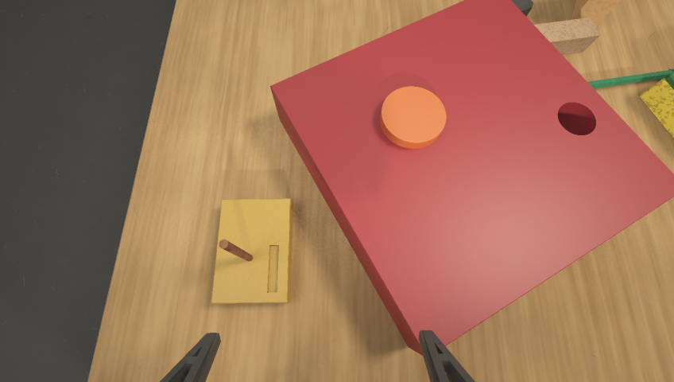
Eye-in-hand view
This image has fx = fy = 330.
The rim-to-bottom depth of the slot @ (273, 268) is 3 millimeters.
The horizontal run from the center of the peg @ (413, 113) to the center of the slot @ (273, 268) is 143 millimeters.
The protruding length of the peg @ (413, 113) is 9 millimeters.
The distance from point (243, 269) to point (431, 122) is 168 millimeters.
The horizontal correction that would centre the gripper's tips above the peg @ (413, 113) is 154 millimeters.
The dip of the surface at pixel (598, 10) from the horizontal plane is 90 degrees.
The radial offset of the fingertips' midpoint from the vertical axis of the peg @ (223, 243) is 70 millimeters.
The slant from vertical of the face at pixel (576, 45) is 0 degrees.
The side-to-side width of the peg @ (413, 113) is 46 millimeters.
